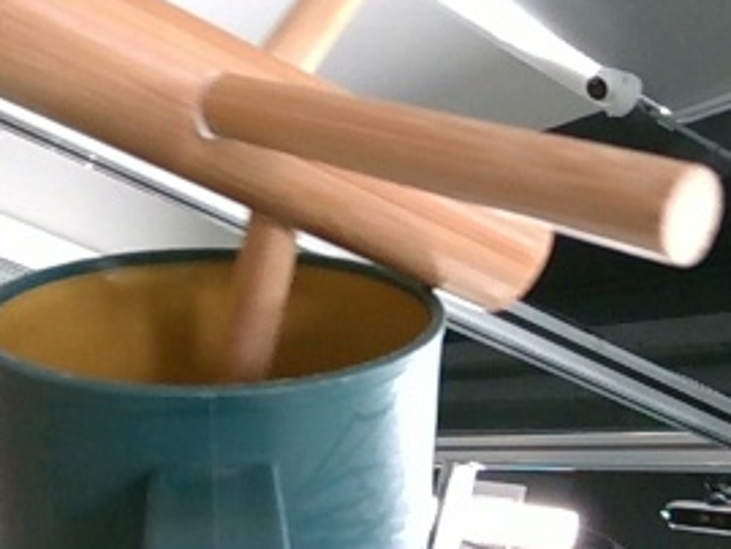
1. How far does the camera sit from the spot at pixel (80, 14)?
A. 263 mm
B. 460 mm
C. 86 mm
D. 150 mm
D
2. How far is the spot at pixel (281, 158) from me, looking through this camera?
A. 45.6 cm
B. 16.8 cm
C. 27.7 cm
B
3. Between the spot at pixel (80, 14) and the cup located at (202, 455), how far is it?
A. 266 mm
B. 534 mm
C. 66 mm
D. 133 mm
C
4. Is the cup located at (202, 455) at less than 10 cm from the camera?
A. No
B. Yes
A
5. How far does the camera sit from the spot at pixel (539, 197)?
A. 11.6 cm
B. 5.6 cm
A
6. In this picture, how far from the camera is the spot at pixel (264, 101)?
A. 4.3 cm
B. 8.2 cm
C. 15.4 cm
C
